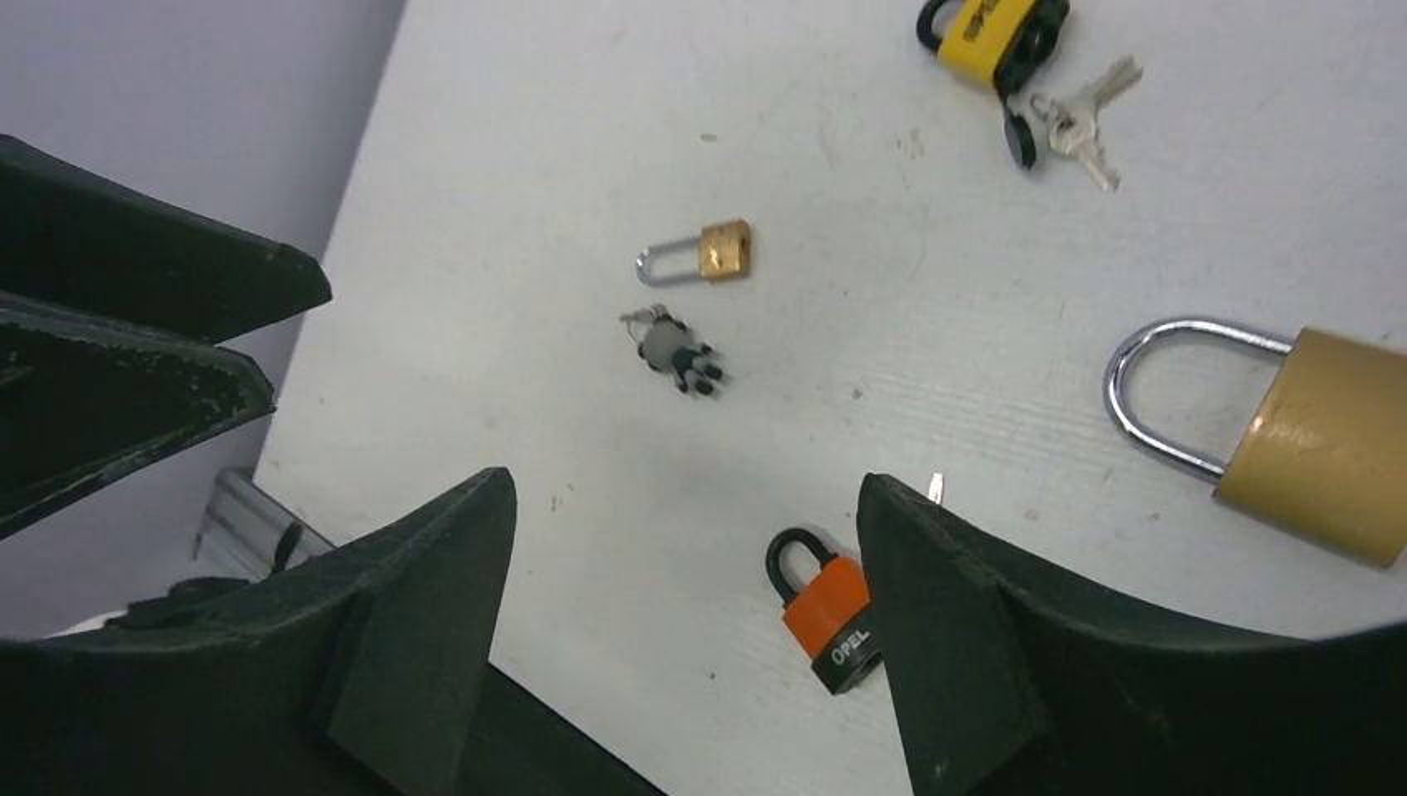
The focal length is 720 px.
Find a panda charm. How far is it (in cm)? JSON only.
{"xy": [671, 352], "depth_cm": 39.5}
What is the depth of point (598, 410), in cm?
43.3
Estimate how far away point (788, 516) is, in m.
0.354
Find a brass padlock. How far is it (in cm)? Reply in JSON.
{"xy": [1311, 476], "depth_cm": 23.4}
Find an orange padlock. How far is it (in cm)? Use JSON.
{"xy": [828, 609], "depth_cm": 31.4}
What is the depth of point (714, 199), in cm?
41.4
